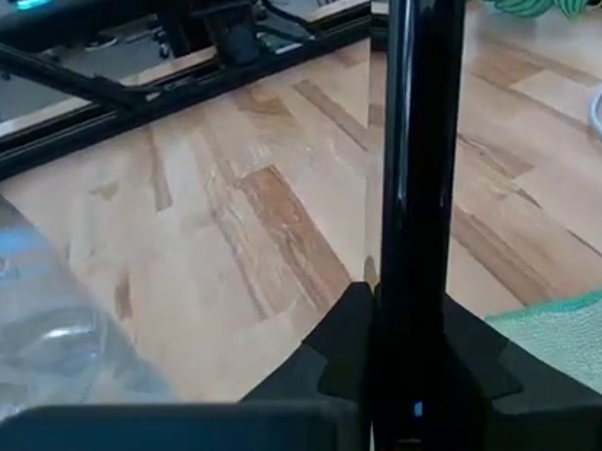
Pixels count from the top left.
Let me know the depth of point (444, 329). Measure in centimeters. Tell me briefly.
Looking through the camera, point (444, 329) is about 7.5 cm away.

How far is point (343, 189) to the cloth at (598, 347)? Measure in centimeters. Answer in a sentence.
The straight-line distance between point (343, 189) and the cloth at (598, 347) is 21.3 cm.

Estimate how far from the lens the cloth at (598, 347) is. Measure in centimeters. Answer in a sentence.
Measured from the camera, the cloth at (598, 347) is 19.5 cm away.

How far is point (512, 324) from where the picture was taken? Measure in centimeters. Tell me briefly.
The camera's distance to point (512, 324) comes out to 21.6 cm.

